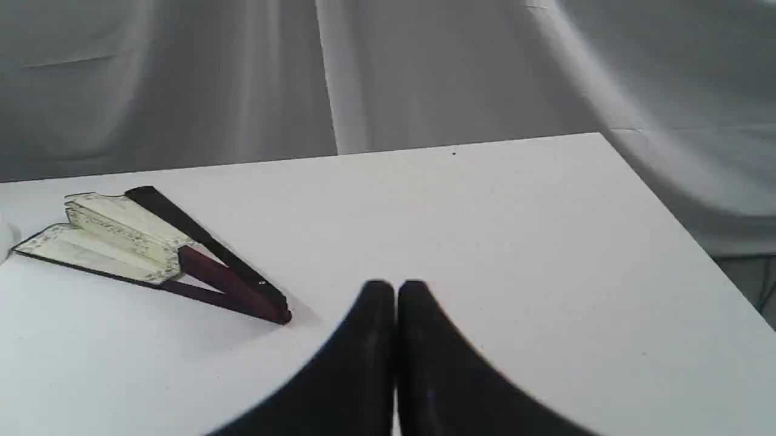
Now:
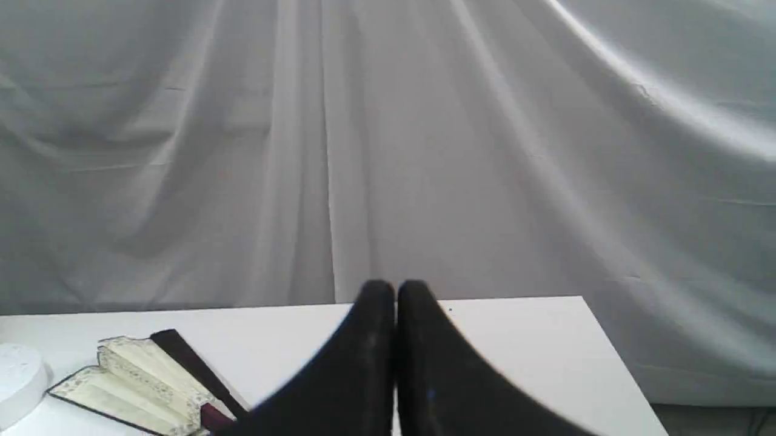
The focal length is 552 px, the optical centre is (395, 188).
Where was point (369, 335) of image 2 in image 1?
on the gripper
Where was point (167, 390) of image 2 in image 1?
[142, 237]
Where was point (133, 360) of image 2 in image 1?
[103, 212]
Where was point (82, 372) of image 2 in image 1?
[50, 229]
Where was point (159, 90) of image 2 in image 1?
out of view
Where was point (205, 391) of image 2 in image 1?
[183, 236]
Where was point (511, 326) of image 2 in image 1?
[524, 164]
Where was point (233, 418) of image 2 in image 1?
[214, 258]
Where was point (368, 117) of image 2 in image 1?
out of view
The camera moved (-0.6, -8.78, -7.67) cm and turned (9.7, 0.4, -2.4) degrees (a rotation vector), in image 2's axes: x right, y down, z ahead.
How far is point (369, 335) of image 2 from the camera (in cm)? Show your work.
Same point in image 1: it moves with the camera, so can't triangulate
Depth by eye ≈ 9.0 cm
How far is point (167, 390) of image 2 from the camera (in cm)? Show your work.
Same point in image 1: (142, 237)
Lens distortion: small
With the camera's turn undone = (142, 237) rotated by (-9.7, -0.4, 2.4) degrees = (126, 323)
Shift in y = 323 - 390 = -67 px
Pixels from centre = 323 - 188 = 135 px
Depth = (focal length × move down - pixels from centre × move ahead) / shift = (552 × (-8.78) - 135 × (-7.67)) / (-67) = (-4846.56 - (-1035.45)) / (-67) = -3811.11 / (-67) = 56.9 cm
